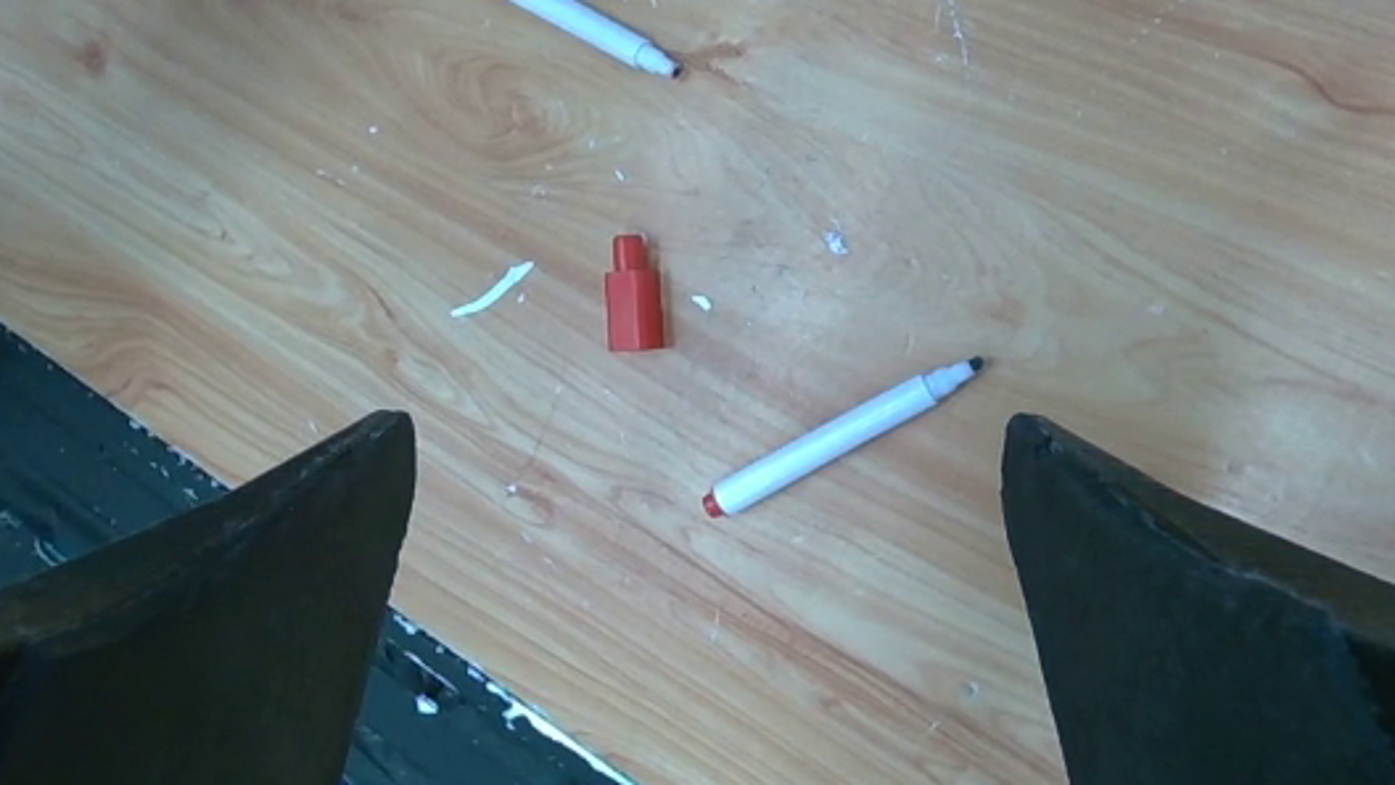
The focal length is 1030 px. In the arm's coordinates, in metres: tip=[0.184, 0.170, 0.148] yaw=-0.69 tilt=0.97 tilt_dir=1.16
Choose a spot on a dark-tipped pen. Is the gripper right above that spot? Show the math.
Dark-tipped pen: at (841, 440)
Spot straight below the gripper: (871, 400)
Error right in the image: about -0.008 m
Error up in the image: about -0.011 m
Image right, in the arm's axes = (cos(yaw), sin(yaw)) = (cos(-0.69), sin(-0.69)) = (0.771, -0.637)
Image up, in the arm's axes = (-sin(yaw), cos(yaw)) = (0.637, 0.771)
Move = error right * image right + error up * image up = -0.008 * (0.771, -0.637) + (-0.011) * (0.637, 0.771) = (-0.013, -0.003) m
New position = tip + move = (0.184, 0.170) + (-0.013, -0.003) = (0.171, 0.167) m
Length of the move = sqrt((-0.013)^2 + (-0.003)^2) = 0.013 m
Lined up (within 0.02 m)? 0.013 < 0.02, so yes
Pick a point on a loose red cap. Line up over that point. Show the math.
Loose red cap: at (635, 294)
Spot straight below the gripper: (871, 400)
Error right in the image: about -0.068 m
Error up in the image: about 0.028 m
Image right, in the arm's axes = (cos(yaw), sin(yaw)) = (cos(-0.69), sin(-0.69)) = (0.771, -0.637)
Image up, in the arm's axes = (-sin(yaw), cos(yaw)) = (0.637, 0.771)
Move = error right * image right + error up * image up = -0.068 * (0.771, -0.637) + 0.028 * (0.637, 0.771) = (-0.035, 0.065) m
New position = tip + move = (0.184, 0.170) + (-0.035, 0.065) = (0.149, 0.235) m
Length of the move = sqrt((-0.035)^2 + 0.065^2) = 0.074 m
Lined up before moving (within 0.02 m)? 0.074 >= 0.02, so no
